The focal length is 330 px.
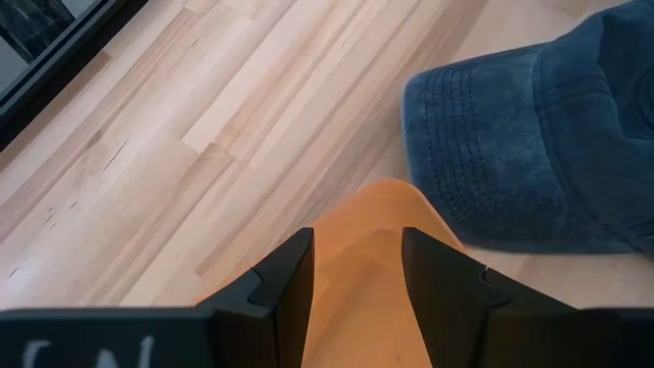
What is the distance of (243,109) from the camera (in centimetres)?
26.7

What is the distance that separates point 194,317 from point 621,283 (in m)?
0.257

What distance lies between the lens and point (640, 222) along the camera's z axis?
172 millimetres

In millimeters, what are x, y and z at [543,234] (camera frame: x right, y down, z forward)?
(126, 28, 193)

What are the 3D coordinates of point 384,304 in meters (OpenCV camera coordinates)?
(0.035, 0.074, 0.210)

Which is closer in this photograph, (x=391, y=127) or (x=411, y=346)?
(x=411, y=346)

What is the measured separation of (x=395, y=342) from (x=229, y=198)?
0.151m

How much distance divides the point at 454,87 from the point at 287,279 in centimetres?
18.0

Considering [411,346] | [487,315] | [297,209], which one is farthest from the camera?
[297,209]

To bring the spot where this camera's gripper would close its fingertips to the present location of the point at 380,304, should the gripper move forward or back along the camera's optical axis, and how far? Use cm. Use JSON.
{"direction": "forward", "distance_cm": 10.0}

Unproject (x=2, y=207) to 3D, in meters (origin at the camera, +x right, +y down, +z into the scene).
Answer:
(-0.265, 0.016, 0.266)

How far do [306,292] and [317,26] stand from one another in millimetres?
257

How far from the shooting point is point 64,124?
0.282m

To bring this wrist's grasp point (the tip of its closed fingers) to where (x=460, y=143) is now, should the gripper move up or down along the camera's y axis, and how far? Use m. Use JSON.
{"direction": "up", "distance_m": 0.044}

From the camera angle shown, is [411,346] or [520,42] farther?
[520,42]

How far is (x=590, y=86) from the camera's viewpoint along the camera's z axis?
6.54 inches

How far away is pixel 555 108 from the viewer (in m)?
0.176

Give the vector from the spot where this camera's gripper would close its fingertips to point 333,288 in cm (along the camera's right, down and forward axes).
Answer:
(-0.7, 4.7, 10.6)

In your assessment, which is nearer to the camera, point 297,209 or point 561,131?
point 561,131

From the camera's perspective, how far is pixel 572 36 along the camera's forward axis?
190 mm

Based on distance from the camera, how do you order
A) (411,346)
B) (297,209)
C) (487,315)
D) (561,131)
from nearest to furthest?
1. (487,315)
2. (561,131)
3. (411,346)
4. (297,209)

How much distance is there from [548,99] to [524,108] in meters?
0.012

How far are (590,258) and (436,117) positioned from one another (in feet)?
0.432

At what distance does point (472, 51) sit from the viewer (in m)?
0.259

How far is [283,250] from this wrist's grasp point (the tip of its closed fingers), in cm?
3.2

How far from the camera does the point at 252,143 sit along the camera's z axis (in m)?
0.256

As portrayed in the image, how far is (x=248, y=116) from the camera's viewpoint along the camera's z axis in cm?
26.4
